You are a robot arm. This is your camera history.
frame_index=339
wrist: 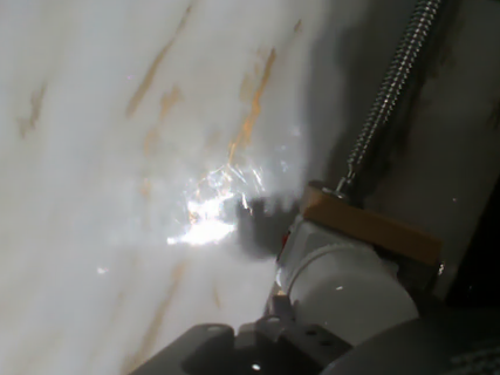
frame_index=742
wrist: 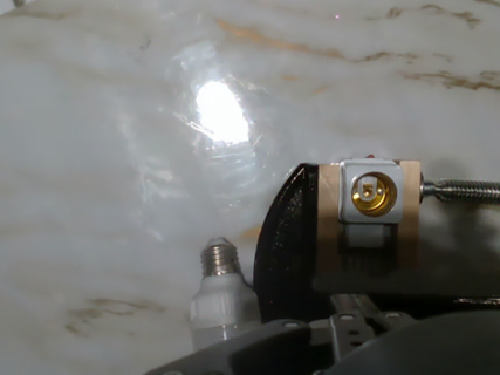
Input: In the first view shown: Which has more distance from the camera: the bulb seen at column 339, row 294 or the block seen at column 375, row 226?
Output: The block
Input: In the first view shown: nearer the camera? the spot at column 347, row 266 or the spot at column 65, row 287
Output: The spot at column 347, row 266
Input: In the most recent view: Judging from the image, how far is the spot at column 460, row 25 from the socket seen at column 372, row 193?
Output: 142 mm
